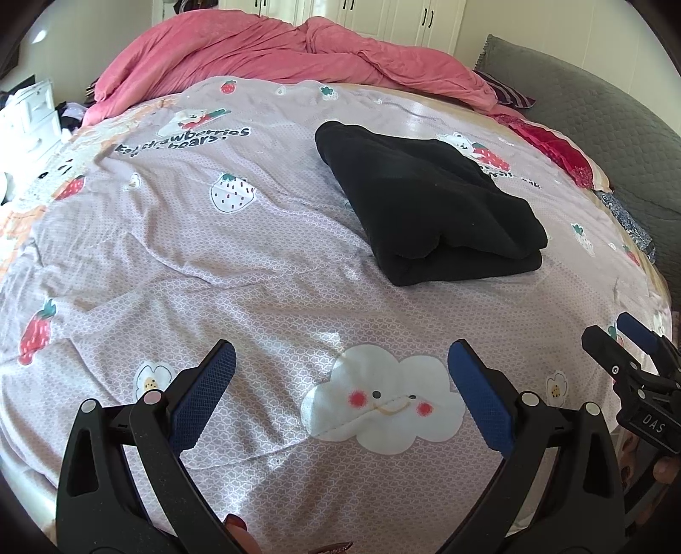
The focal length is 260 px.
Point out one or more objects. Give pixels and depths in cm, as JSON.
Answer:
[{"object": "lilac printed bedspread", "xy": [255, 238], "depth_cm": 22.5}, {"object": "black garment", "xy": [430, 200], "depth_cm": 18.0}]

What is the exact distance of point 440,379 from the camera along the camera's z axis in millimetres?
156

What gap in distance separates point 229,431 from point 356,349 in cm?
9.4

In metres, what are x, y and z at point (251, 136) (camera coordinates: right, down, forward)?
(-0.137, -0.209, 0.351)

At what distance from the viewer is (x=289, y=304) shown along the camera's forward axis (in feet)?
0.594

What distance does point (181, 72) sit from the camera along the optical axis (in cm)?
58.8

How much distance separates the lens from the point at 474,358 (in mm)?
89

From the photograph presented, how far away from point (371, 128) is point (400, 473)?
0.508 meters

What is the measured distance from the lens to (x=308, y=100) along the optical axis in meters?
0.511

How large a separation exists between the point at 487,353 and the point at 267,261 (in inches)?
7.36

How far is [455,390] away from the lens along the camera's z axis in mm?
151

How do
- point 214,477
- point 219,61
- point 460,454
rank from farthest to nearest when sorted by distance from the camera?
point 219,61, point 460,454, point 214,477

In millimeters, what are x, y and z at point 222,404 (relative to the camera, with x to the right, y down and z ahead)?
(-66, 75, 123)

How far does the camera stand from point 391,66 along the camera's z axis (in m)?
0.828

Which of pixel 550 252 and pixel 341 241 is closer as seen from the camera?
pixel 341 241

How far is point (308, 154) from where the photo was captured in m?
0.337

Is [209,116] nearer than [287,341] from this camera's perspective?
No

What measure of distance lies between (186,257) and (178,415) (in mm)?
174
